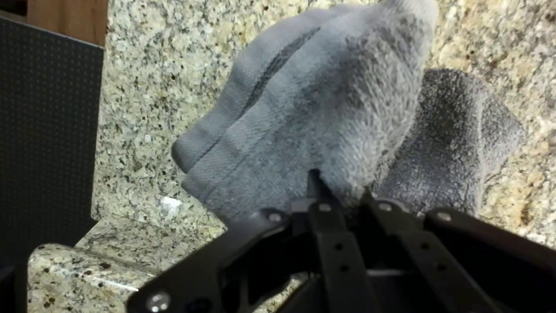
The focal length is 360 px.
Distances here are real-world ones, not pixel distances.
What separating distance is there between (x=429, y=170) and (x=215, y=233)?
35.4cm

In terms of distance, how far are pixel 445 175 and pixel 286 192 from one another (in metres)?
0.07

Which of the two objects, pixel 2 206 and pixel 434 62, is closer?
pixel 434 62

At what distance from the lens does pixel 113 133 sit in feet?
1.40

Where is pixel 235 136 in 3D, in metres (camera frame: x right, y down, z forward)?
(-0.021, -0.010, 0.173)

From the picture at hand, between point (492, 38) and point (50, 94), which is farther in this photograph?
point (50, 94)

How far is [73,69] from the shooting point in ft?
4.28

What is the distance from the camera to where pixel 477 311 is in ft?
0.24

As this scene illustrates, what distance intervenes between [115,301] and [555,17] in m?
0.52

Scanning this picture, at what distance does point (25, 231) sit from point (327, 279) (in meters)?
1.95

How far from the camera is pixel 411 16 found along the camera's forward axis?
0.14 m

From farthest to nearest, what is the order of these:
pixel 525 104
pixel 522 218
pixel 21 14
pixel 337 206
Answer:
pixel 21 14
pixel 522 218
pixel 525 104
pixel 337 206

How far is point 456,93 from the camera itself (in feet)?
0.55

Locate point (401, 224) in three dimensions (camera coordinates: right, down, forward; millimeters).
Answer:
(41, 23, 118)

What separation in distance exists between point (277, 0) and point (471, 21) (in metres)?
0.19

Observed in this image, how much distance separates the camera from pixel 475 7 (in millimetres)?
341

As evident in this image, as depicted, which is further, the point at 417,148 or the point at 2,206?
the point at 2,206

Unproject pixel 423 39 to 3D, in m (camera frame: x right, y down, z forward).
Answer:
(0.059, -0.048, 0.147)

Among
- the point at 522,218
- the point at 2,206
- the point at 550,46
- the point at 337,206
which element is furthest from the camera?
the point at 2,206

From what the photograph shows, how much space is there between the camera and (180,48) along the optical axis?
381 mm

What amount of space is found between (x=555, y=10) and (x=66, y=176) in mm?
1631

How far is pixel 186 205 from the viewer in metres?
0.46

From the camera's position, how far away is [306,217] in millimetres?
123
